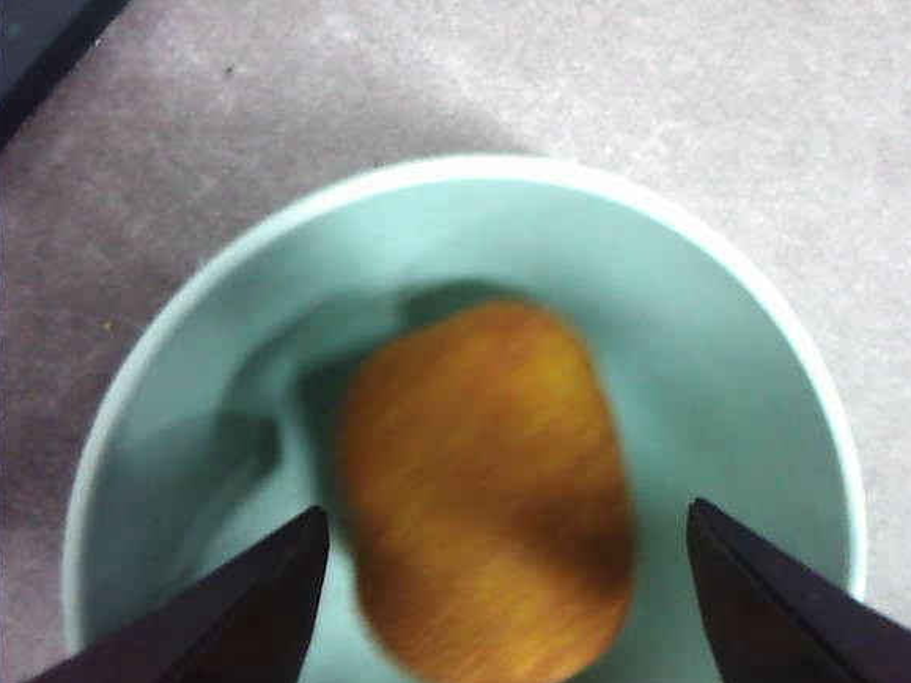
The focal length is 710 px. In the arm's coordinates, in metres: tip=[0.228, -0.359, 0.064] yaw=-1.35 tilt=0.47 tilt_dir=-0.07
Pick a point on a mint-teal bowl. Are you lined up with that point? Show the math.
Mint-teal bowl: at (751, 334)
Where the gripper would land: (516, 523)
Gap right in the picture ≈ 0.039 m
Gap up in the picture ≈ 0.032 m
Picture right, in the arm's axes = (cos(yaw), sin(yaw)) = (cos(-1.35), sin(-1.35)) = (0.219, -0.976)
Picture up, in the arm's axes = (-sin(yaw), cos(yaw)) = (0.976, 0.219)
Move = gap right × picture right + gap up × picture up = 0.039 × (0.219, -0.976) + 0.032 × (0.976, 0.219) = (0.040, -0.031) m
Target = tip + move = (0.228, -0.359) + (0.040, -0.031) = (0.268, -0.390) m
Length of the move = √(0.040² + (-0.031)²) = 0.051 m
Lined up (within 0.02 m)? 0.051 ≥ 0.02, so no
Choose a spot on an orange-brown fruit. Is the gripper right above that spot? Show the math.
Orange-brown fruit: at (482, 493)
Where the gripper would land: (516, 523)
Gap right in the picture ≈ -0.006 m
Gap up in the picture ≈ 0.005 m
Picture right, in the arm's axes = (cos(yaw), sin(yaw)) = (cos(-1.35), sin(-1.35)) = (0.219, -0.976)
Picture up, in the arm's axes = (-sin(yaw), cos(yaw)) = (0.976, 0.219)
Move = gap right × picture right + gap up × picture up = -0.006 × (0.219, -0.976) + 0.005 × (0.976, 0.219) = (0.004, 0.007) m
Target = tip + move = (0.228, -0.359) + (0.004, 0.007) = (0.232, -0.352) m
Length of the move = √(0.004² + 0.007²) = 0.008 m
Lined up (within 0.02 m)? 0.008 < 0.02, so yes
